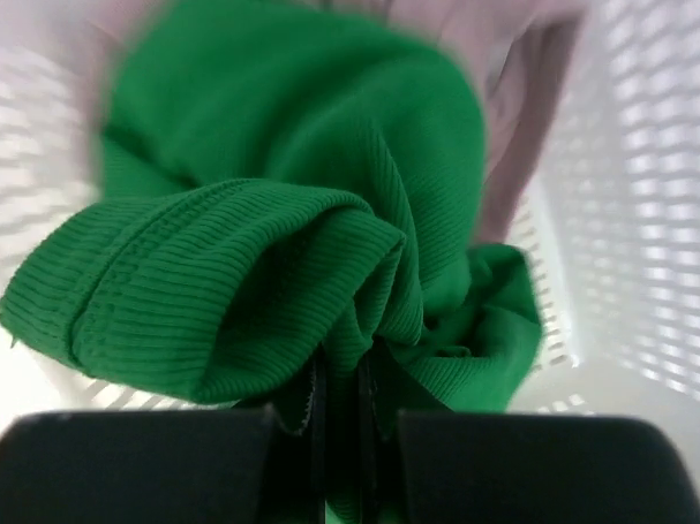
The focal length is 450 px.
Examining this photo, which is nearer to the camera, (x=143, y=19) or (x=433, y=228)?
(x=433, y=228)

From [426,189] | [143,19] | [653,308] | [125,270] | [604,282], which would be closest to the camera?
[125,270]

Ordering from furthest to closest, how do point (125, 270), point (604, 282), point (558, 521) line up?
point (604, 282) > point (125, 270) > point (558, 521)

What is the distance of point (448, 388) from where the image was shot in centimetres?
12.9

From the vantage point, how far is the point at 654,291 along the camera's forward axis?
0.717 ft

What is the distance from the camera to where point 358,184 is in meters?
0.132

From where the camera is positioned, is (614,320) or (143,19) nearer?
(143,19)

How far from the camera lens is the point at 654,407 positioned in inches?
9.27

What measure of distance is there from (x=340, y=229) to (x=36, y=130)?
197 mm

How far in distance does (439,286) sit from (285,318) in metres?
0.063

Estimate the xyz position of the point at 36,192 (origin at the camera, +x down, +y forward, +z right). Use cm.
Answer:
(-3.5, 22.9, -16.1)

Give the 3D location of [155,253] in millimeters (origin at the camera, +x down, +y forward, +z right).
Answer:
(-2, 85, -37)

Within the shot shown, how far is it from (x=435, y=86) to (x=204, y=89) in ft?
0.255

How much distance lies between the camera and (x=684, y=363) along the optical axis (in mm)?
218

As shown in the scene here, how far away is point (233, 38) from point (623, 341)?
248mm

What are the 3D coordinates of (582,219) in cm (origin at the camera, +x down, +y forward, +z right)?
(-2.2, 23.8, 12.3)

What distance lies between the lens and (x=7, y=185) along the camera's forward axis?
22.7 centimetres

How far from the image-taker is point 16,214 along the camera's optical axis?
23.1 centimetres

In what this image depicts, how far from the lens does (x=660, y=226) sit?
0.663 ft

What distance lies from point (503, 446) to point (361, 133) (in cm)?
10.8

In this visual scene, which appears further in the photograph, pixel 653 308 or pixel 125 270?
pixel 653 308

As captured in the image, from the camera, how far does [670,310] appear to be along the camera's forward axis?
0.215m

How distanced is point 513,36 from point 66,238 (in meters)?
0.175
